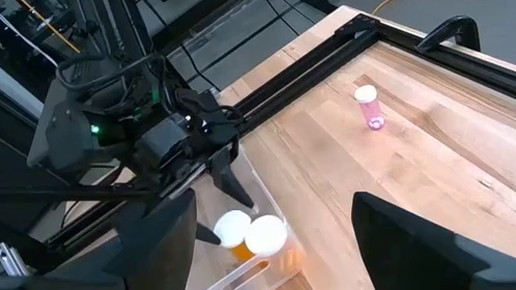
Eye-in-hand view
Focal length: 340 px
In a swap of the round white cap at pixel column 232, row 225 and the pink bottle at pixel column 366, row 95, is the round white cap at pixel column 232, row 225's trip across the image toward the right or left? right
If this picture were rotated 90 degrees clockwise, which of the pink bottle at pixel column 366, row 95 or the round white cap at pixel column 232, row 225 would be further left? the round white cap
